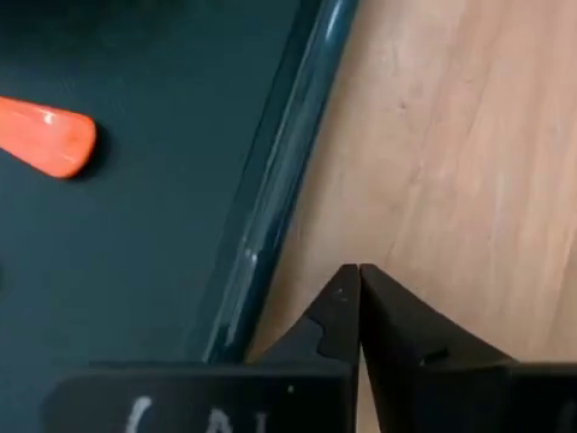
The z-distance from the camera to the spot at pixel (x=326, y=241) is 111 millimeters.
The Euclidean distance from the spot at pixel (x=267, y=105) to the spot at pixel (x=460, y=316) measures 83 millimeters.
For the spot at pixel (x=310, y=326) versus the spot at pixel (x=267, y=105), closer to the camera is the spot at pixel (x=310, y=326).
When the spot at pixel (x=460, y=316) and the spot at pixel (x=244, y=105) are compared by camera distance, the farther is the spot at pixel (x=244, y=105).
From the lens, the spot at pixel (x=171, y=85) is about 130 millimeters away.
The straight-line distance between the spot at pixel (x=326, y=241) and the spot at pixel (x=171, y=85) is 72 millimeters.
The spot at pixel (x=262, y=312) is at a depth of 112 millimeters.
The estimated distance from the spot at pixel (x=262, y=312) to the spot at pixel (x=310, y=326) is 45 millimeters.
